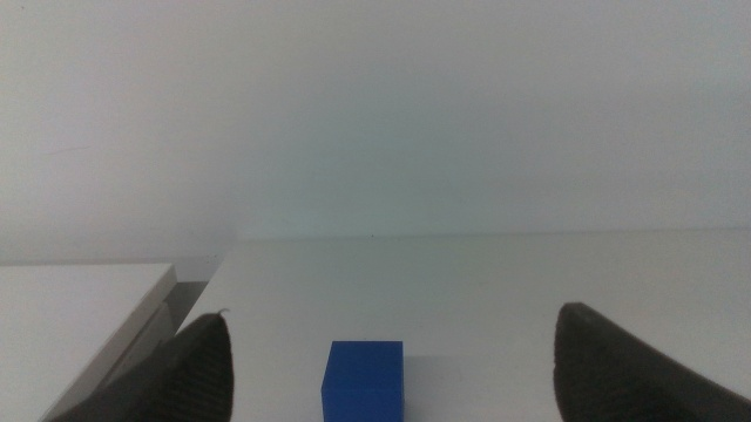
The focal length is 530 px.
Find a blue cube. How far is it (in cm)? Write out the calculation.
Pixel: (364, 379)
Endpoints: (323, 381), (403, 381)
Apparent span = 403 - 323 = 80 px
True span: about 5.2 cm
Depth = focal length * true span / apparent span = 530 * 5.2 / 80 = 34.5 cm
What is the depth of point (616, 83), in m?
0.582
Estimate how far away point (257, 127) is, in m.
0.615
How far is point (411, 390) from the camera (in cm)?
40.5
